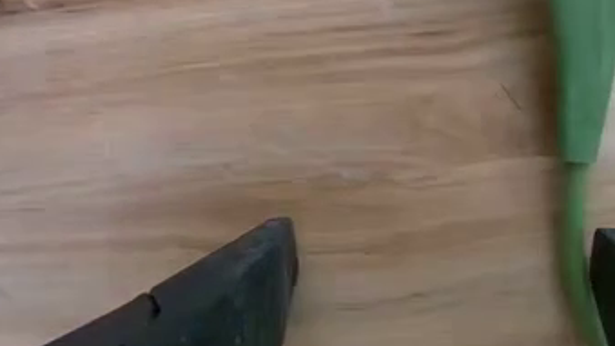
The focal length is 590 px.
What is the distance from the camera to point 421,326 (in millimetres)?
107

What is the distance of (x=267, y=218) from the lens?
108 millimetres

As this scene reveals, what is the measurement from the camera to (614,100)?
0.10 m

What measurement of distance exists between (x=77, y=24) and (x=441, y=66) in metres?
0.06

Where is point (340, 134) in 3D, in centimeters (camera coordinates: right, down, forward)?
(0.6, -0.7, 10.4)

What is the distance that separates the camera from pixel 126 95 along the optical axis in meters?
0.11

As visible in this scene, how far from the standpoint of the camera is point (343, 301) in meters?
0.11

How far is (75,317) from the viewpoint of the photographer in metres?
0.11

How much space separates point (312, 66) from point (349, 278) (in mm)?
39

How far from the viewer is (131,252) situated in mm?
111

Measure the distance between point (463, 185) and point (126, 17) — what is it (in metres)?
0.07

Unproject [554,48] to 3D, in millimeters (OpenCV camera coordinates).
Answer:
(43, -22, 97)

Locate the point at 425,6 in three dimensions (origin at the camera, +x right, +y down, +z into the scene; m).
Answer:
(0.021, -0.029, 0.100)

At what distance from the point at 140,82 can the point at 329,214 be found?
1.58 inches

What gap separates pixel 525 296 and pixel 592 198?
22 mm

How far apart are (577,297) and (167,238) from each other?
7.5cm

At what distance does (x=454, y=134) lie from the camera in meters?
0.10

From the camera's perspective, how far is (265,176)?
0.11m
